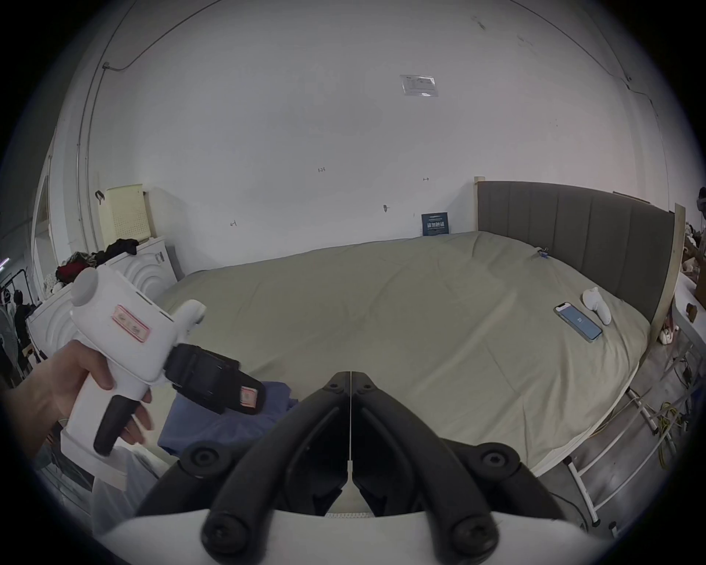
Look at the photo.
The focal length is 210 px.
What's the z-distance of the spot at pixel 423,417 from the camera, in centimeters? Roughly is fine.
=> Approximately 25 cm.
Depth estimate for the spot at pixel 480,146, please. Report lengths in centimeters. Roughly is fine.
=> I'd say 100 cm.
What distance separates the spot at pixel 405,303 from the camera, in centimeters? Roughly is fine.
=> Close to 52 cm.
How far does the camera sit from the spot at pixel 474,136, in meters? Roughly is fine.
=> It's roughly 0.97 m from the lens.
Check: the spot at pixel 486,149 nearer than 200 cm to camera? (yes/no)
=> Yes
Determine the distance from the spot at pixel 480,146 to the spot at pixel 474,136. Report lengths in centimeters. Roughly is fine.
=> About 8 cm.
